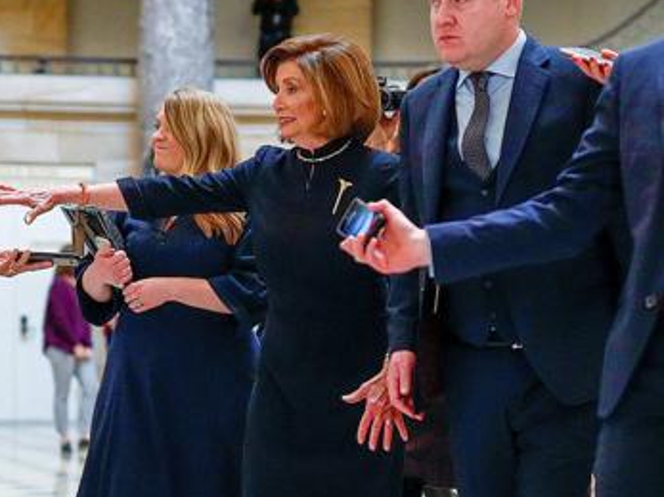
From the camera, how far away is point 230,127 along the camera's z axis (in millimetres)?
5280

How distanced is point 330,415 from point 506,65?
3.51 feet

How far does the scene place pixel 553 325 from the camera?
3719mm

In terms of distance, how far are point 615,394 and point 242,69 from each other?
20258 mm

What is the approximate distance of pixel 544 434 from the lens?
3.71 m

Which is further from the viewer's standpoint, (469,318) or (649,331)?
(469,318)

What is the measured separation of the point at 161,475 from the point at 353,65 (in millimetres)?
1319

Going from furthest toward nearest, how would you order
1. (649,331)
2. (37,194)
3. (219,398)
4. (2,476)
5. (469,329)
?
(2,476) > (219,398) > (37,194) > (469,329) > (649,331)

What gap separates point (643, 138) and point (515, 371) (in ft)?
2.42

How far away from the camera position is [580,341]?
373 centimetres

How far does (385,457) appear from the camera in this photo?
4.64 meters

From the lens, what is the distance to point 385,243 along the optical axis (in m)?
3.24

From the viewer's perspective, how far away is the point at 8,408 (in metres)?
22.0

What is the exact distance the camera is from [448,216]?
387 cm

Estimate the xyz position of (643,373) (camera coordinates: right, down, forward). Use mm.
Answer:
(503, 202, 3032)

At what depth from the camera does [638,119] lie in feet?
10.4

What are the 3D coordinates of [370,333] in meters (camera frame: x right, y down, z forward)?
(0.09, 0.21, 4.60)

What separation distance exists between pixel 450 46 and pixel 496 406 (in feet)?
2.47

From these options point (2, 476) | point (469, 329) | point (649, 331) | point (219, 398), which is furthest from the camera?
point (2, 476)

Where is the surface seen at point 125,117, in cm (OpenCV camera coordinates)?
(-231, -147, 2099)

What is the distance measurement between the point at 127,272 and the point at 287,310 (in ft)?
2.43

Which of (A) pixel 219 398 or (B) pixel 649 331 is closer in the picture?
(B) pixel 649 331

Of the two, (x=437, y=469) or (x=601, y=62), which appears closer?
(x=601, y=62)
